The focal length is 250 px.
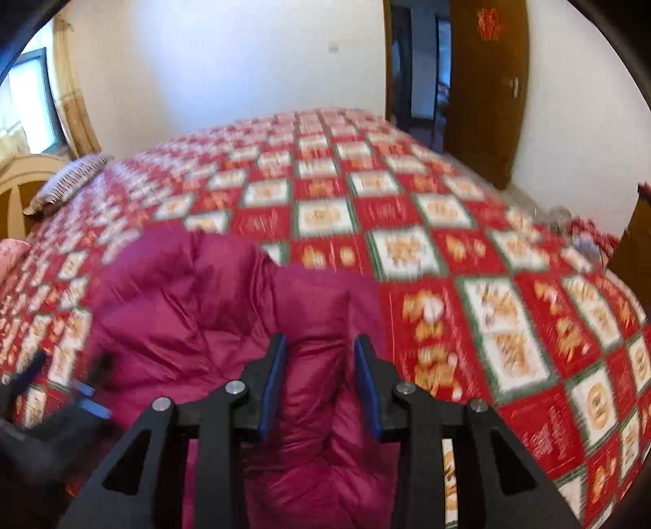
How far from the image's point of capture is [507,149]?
4.420 feet

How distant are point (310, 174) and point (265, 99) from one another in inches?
67.50

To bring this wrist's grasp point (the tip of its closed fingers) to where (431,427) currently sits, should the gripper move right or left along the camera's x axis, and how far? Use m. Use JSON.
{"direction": "right", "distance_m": 0.031}

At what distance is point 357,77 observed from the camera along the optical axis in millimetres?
1534

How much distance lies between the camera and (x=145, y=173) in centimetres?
65.4

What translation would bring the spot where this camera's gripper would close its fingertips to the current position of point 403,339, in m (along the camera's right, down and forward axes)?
(0.074, 0.018, 0.077)

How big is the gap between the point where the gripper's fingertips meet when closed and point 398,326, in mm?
114

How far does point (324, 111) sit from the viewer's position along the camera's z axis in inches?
36.81

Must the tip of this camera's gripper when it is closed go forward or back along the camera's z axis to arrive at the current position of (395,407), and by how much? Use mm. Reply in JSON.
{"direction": "back", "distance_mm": 60}

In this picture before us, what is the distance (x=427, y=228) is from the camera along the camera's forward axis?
31.4cm

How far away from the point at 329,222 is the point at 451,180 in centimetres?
29.0

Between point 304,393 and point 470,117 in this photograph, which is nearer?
point 304,393

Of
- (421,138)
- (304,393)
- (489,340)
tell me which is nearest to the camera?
(304,393)

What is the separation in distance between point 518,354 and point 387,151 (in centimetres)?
51.4

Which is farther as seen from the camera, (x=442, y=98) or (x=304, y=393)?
(x=442, y=98)

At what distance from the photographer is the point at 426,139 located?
2820mm

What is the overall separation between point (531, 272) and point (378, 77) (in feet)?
6.971

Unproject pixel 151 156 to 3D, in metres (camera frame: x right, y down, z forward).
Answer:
(-0.743, -0.539, 0.831)

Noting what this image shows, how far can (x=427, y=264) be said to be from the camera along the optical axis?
268 millimetres

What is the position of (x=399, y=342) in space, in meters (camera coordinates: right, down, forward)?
(0.071, 0.057, 0.206)

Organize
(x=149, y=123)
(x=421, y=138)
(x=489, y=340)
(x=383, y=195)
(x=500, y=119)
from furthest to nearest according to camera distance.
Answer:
1. (x=421, y=138)
2. (x=149, y=123)
3. (x=500, y=119)
4. (x=383, y=195)
5. (x=489, y=340)

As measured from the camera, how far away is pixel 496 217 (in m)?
0.331

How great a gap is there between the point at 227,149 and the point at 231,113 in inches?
55.34

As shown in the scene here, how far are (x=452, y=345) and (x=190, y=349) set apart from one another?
206 millimetres

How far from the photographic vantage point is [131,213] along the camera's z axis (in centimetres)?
45.0

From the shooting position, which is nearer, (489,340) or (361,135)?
(489,340)

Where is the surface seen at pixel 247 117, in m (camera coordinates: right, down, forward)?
(-0.573, -1.304, 1.672)
